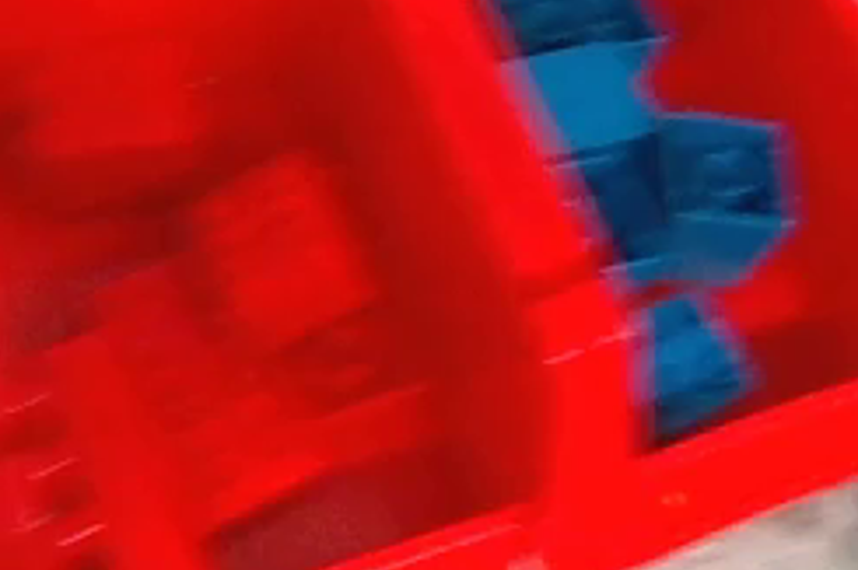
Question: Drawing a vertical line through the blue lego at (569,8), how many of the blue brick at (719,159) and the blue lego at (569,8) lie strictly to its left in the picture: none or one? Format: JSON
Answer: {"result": "none"}

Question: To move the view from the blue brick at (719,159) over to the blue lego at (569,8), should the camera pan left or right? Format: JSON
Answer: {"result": "left"}

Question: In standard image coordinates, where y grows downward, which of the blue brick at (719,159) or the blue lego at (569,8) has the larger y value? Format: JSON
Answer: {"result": "the blue brick"}

